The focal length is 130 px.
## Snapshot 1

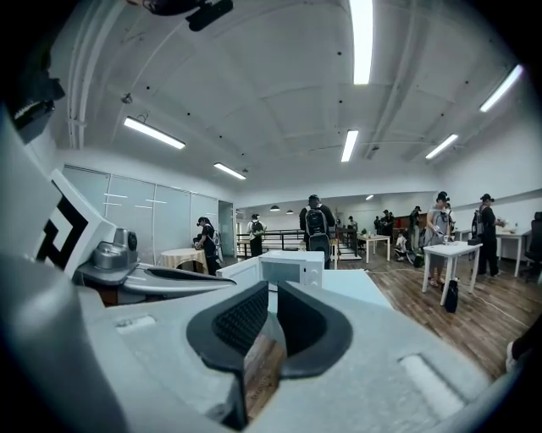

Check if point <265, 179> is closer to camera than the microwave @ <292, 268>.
no
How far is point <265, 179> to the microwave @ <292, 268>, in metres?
approx. 4.23 meters
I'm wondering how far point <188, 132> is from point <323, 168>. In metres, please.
approx. 4.13 meters
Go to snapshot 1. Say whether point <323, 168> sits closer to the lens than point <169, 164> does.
no
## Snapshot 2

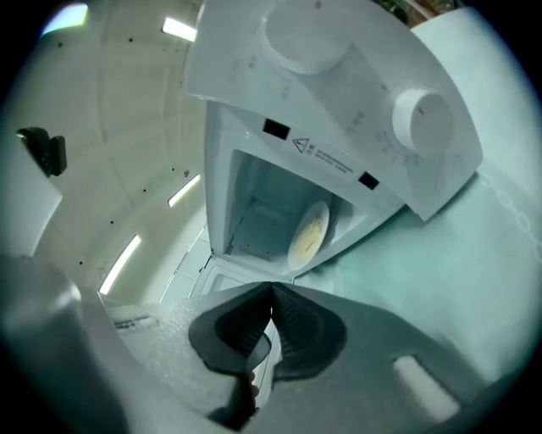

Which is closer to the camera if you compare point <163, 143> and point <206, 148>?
point <206, 148>
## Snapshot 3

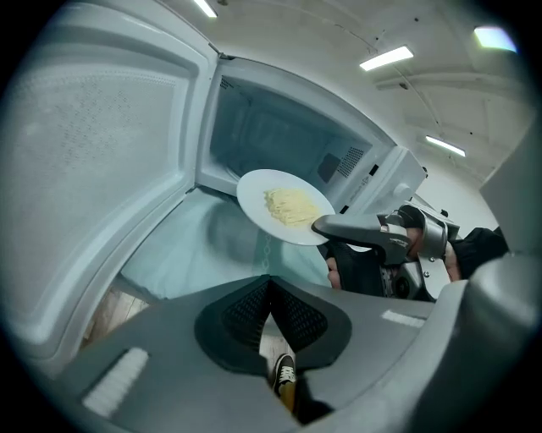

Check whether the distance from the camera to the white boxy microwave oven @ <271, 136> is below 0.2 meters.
no
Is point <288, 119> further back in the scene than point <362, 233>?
yes
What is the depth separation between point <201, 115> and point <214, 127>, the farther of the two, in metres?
approx. 0.05 meters
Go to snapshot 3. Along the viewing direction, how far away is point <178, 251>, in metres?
approx. 0.14 meters
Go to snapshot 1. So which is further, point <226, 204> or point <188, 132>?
point <226, 204>
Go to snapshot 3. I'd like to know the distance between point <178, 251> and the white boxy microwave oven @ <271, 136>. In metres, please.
approx. 0.42 meters
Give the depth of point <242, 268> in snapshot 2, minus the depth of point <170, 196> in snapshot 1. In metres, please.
-2.37 meters
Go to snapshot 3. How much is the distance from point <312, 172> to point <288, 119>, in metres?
approx. 0.20 meters
